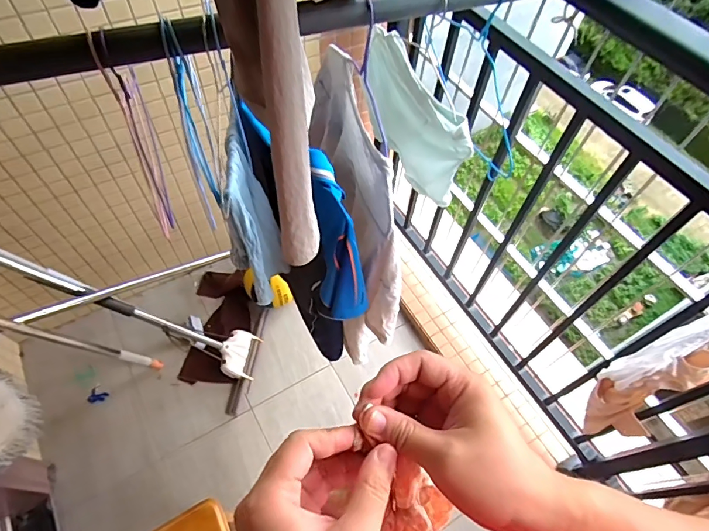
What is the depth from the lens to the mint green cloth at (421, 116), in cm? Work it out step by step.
Edges: (373, 28), (454, 176)
Physical size parallel to the image plane ≈ 28.8 cm
Apparent size = √((454 − 373)² + (176 − 28)²) = 169 px
Focal length ≈ 430 px
Depth = focal length × physical size ÷ apparent size = 430 × 28.8 ÷ 169 = 73.3 cm
